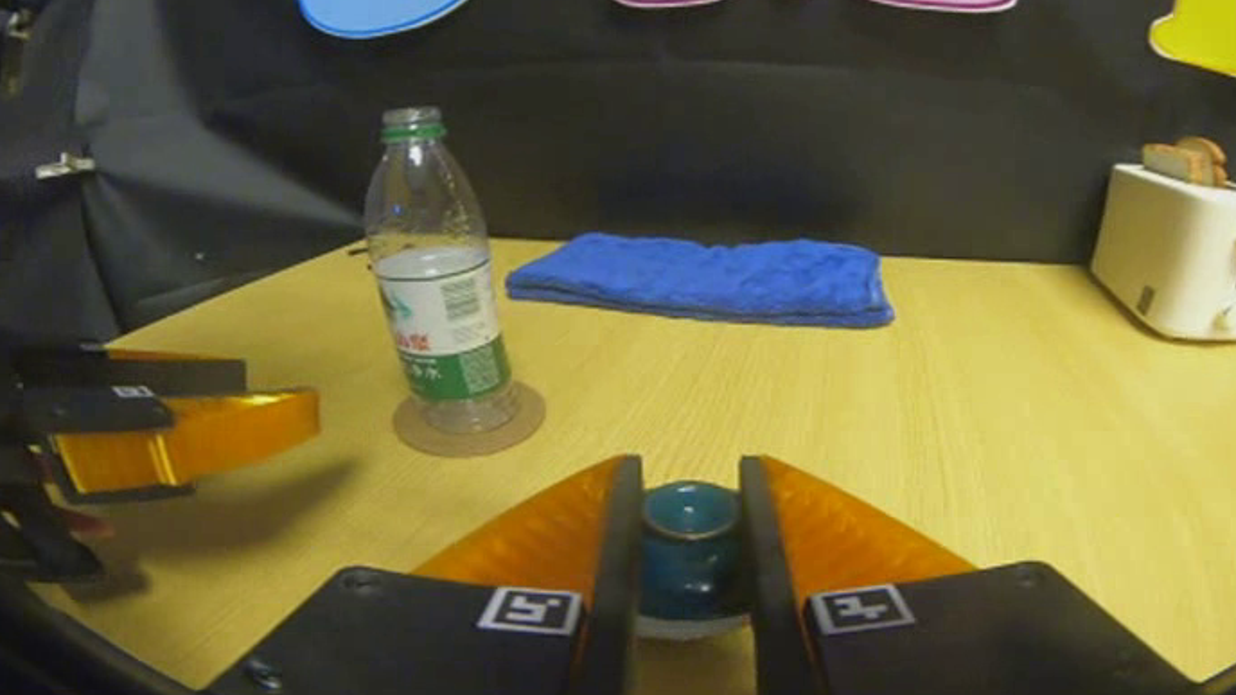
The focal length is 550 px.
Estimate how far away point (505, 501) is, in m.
0.240
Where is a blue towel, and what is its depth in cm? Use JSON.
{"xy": [800, 282], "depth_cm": 47.9}
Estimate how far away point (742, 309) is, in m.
0.448
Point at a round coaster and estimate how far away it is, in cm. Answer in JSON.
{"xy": [448, 444], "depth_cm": 28.3}
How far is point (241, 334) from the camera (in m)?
0.403
